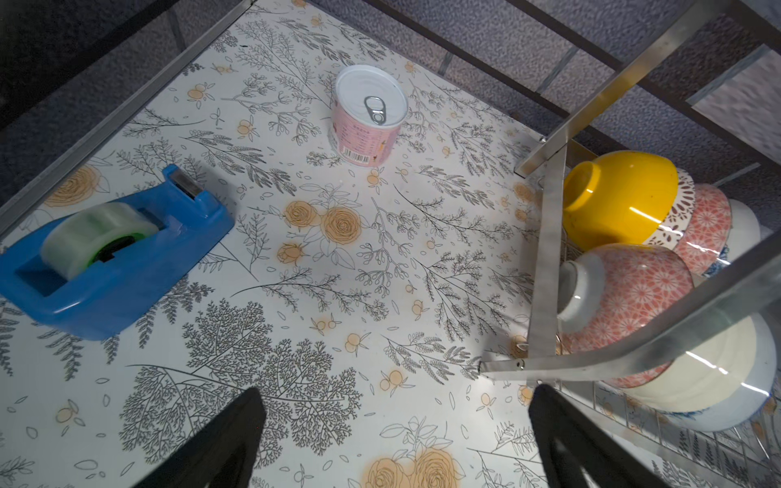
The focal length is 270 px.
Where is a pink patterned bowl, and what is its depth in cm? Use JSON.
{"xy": [629, 291], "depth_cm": 19.6}
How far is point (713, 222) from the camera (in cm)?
24.9
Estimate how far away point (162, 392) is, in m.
0.19
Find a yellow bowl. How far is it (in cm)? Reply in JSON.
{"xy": [621, 198], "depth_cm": 25.4}
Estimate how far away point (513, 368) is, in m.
0.22
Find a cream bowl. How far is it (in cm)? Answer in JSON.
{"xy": [697, 371], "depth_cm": 19.1}
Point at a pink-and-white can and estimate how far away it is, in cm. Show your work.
Position in the image: (367, 118)
Opposite edges: (334, 102), (399, 130)
Apparent size = √((399 − 334)² + (130 − 102)²) = 71 px
True size ≈ 6.5 cm
Distance from the camera = focal length × true size / apparent size = 270 × 6.5 / 71 = 24.7 cm
